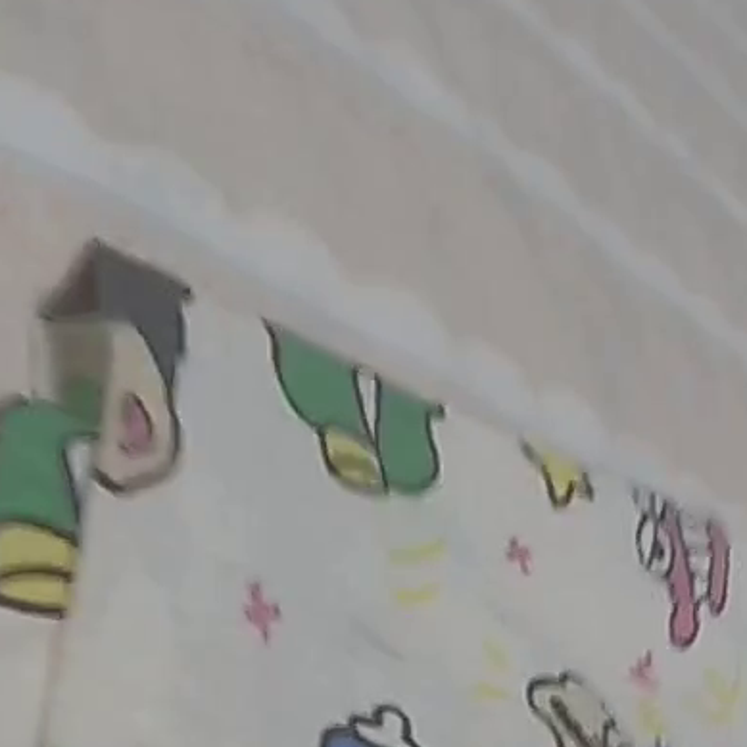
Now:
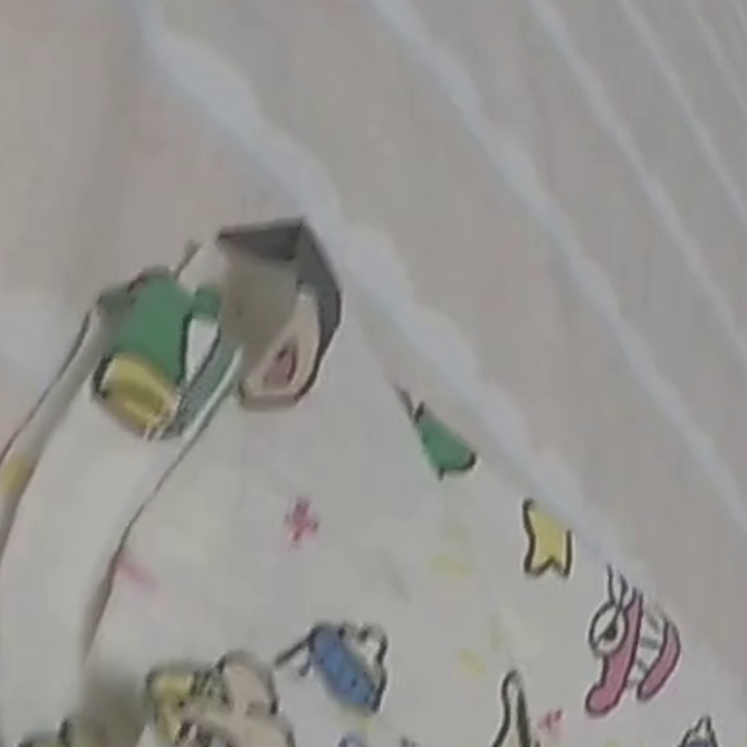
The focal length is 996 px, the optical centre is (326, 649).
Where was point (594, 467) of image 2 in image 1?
[605, 384]
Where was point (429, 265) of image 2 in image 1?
[351, 233]
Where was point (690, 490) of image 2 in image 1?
[713, 368]
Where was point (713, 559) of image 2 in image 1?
out of view
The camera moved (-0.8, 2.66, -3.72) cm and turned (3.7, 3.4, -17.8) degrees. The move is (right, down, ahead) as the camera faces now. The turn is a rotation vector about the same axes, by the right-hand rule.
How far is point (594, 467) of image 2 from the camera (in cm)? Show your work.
Match in image 1: (605, 384)
Lens distortion: too large to triangulate
Estimated depth ≈ 29.2 cm
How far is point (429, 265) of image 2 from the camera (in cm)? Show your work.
Match in image 1: (351, 233)
Lens distortion: too large to triangulate
Estimated depth ≈ 23.8 cm
